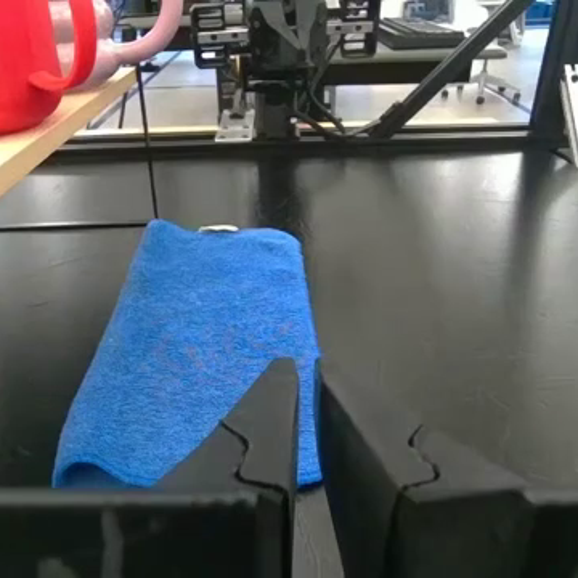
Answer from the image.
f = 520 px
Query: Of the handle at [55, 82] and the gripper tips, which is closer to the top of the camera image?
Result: the handle at [55, 82]
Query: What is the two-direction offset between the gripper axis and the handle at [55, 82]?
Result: left 109 mm, up 66 mm
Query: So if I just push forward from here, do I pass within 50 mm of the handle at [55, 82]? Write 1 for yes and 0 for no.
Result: 0
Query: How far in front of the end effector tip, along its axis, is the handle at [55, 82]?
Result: 174 mm
